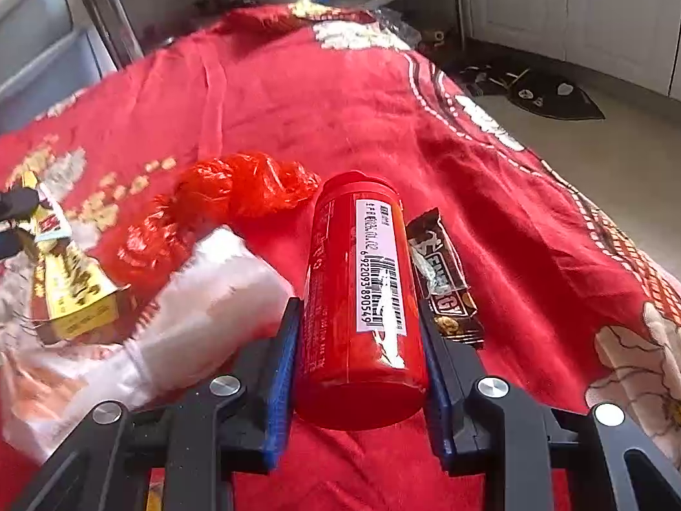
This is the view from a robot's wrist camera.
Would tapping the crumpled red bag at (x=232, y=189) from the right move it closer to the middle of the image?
no

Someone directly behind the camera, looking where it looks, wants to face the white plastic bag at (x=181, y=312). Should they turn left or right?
left

